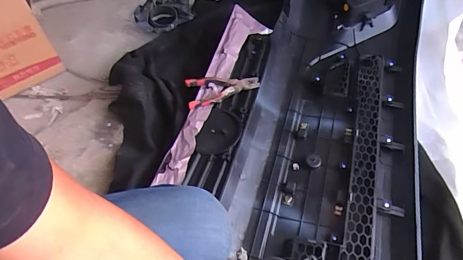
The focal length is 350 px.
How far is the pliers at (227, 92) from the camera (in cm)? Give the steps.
Edge pixels: (188, 87), (257, 77)
Real span parallel to the image plane ~ 18.4 cm
Span in the image = sqrt((257 - 188)**2 + (87 - 77)**2) = 70 px
Depth = focal length * real span / span in the image = 350 * 18.4 / 70 = 92.0 cm
